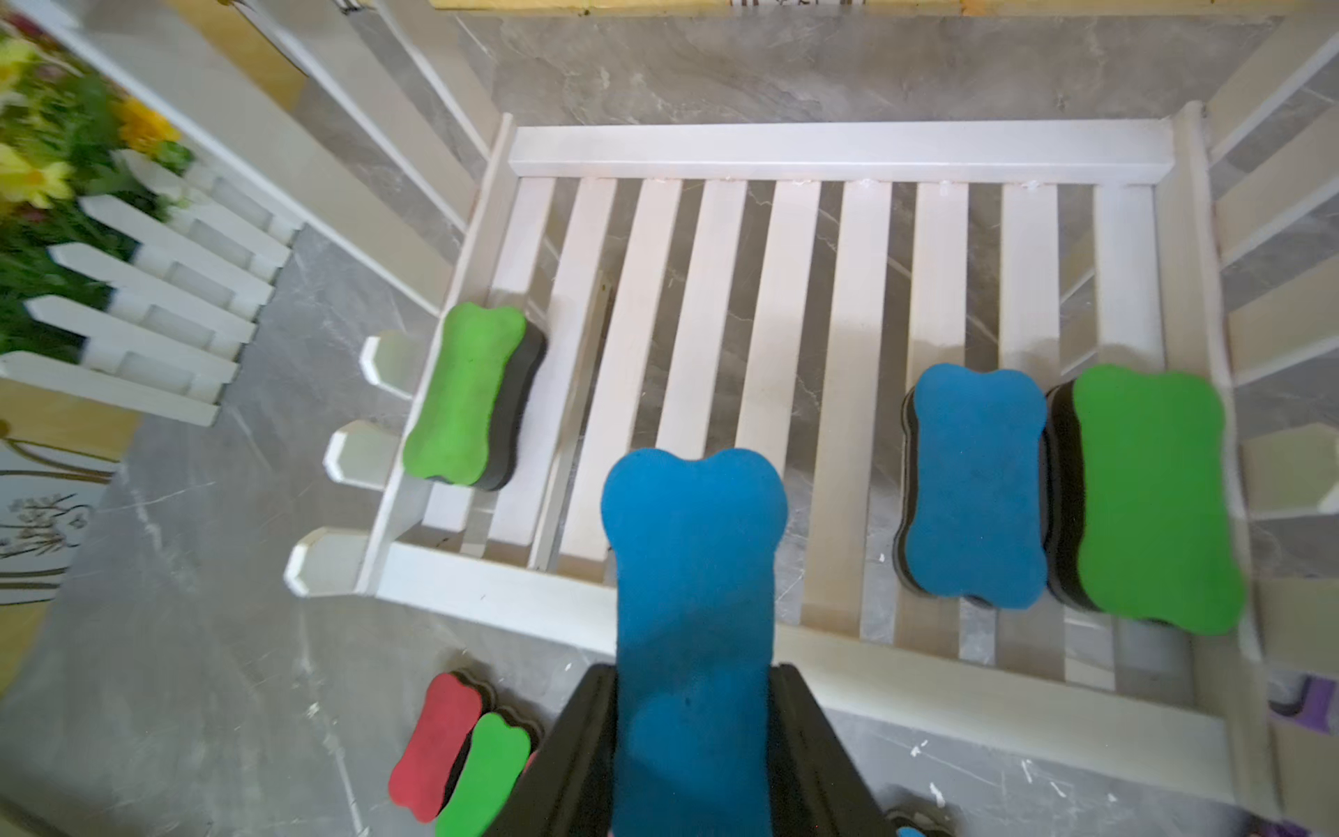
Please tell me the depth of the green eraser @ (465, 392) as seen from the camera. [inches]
It's 7.2 in away.
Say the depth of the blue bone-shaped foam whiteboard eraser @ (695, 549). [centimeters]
Around 9.3 cm.
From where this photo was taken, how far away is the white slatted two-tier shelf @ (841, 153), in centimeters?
20.2 cm or so.
